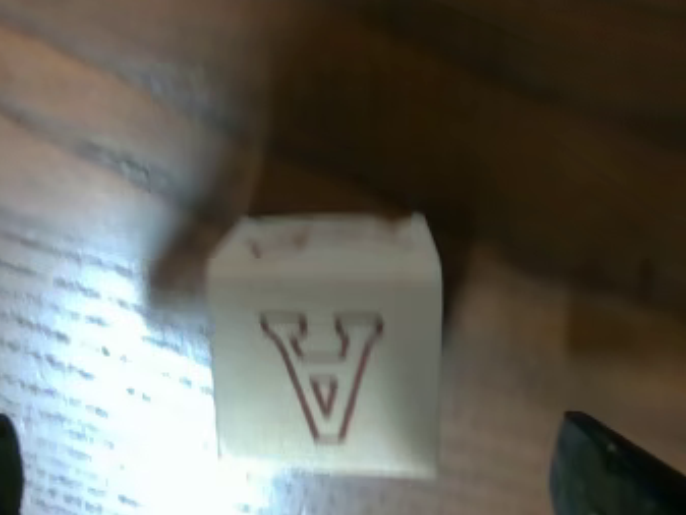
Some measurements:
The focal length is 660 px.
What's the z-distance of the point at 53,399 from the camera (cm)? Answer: 12.6 cm
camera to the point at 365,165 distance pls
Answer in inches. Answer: 4.4 in
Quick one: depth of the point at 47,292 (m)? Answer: 0.120 m
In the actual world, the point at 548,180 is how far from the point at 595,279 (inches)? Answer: 0.7 in
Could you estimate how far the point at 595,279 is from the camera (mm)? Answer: 115 mm
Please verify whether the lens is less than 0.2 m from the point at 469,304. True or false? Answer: true
